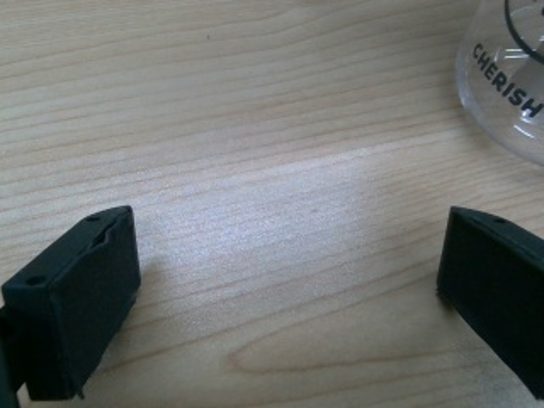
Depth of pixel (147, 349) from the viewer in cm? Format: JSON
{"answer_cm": 9.2}
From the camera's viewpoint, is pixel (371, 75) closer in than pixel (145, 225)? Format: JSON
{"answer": false}
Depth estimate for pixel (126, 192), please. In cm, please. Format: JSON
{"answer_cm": 11.3}
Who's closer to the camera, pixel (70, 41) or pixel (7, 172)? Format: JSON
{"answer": "pixel (7, 172)"}
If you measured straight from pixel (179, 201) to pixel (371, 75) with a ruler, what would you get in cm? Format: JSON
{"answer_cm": 8.6}
